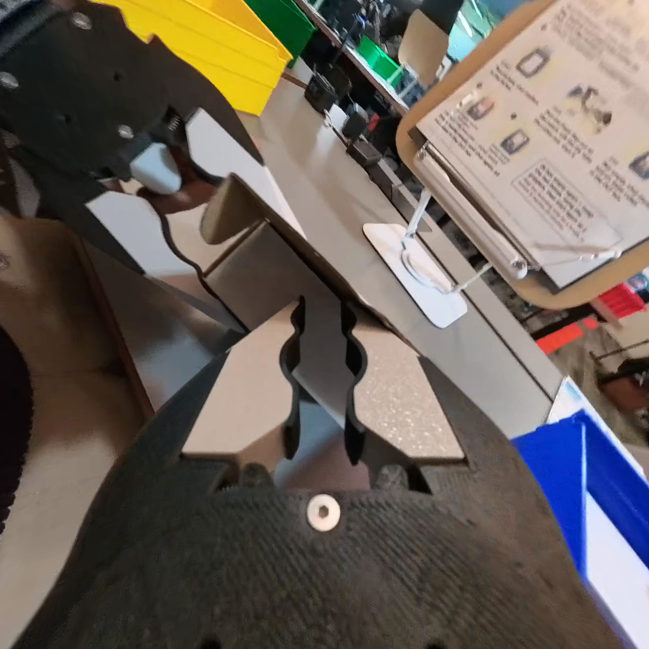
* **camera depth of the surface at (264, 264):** 0.155 m
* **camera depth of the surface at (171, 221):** 0.263 m
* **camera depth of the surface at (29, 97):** 0.118 m
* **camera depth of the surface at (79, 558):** 0.047 m
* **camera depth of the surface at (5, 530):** 0.160 m
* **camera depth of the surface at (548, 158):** 0.319 m
